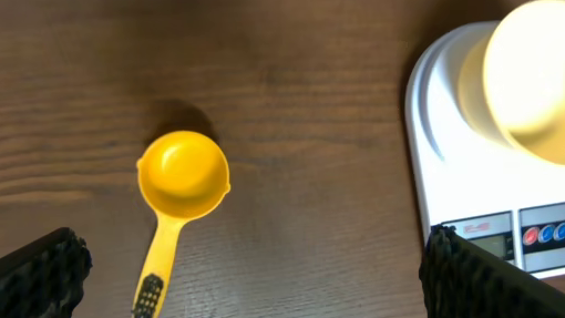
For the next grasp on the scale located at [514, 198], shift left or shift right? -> right
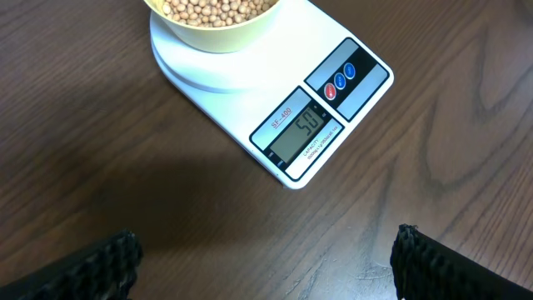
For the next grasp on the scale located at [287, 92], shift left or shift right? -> right
